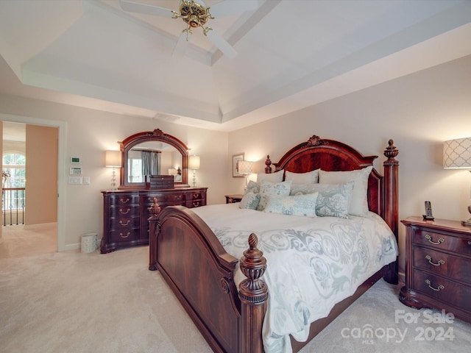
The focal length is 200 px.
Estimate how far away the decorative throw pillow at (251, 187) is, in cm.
319.0
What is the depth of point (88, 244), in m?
3.232
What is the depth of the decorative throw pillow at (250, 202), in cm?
267.0
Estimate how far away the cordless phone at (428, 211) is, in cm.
199.0
